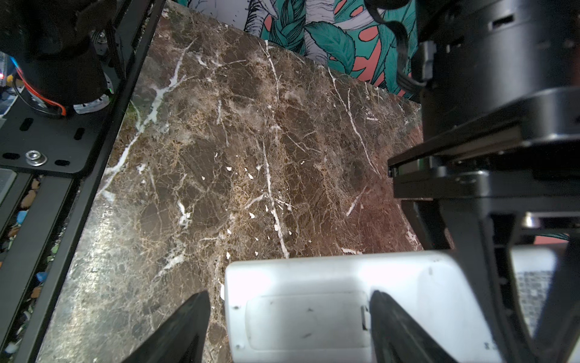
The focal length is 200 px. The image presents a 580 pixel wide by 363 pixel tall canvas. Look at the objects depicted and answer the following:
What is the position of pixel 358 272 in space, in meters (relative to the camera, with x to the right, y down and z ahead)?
(0.035, 0.039, 0.100)

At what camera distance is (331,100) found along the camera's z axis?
0.453 meters

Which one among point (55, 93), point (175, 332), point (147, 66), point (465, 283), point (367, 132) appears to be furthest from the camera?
point (367, 132)

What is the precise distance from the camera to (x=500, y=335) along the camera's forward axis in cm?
8.7

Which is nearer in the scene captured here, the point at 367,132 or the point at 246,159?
the point at 246,159

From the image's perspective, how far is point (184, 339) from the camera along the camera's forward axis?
0.072 m

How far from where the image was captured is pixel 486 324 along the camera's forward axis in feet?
0.300

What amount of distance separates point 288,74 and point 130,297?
0.426m

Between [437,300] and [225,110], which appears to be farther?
[225,110]

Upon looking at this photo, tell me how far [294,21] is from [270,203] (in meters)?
0.433

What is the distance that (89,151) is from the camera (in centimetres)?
21.6

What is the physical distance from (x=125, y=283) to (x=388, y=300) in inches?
8.84

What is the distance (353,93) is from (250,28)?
28.6 cm

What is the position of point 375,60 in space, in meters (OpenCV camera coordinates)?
(0.249, -0.334, 0.572)

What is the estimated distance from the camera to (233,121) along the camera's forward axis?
0.319 meters

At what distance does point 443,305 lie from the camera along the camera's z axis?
0.310 ft

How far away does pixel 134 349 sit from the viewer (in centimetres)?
17.5
